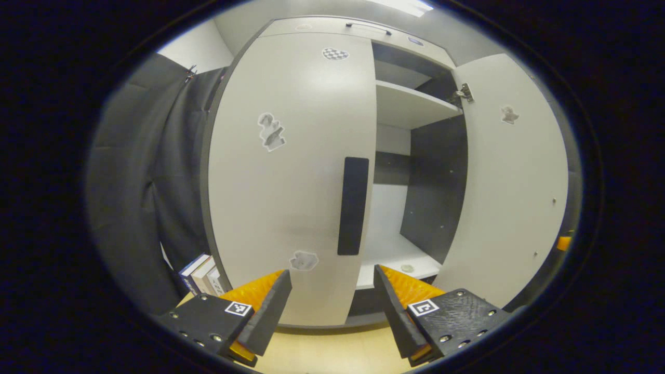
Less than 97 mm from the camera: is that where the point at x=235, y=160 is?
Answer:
nope
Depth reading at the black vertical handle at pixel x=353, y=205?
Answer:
226 mm
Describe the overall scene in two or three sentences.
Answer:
A fisheye view shows a pale cabinet with one door closed and the right-hand door swung open, revealing shelves that are mostly empty. Two gripper fingers with orange parts and black-and-white square markers reach in from the bottom. Dark fabric hangs on the left, with a few books near the lower left.
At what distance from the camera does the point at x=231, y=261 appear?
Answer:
252 mm
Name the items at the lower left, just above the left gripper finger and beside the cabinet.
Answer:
They look like a few books standing side by side.
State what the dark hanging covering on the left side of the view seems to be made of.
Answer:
It seems to be made of fabric.
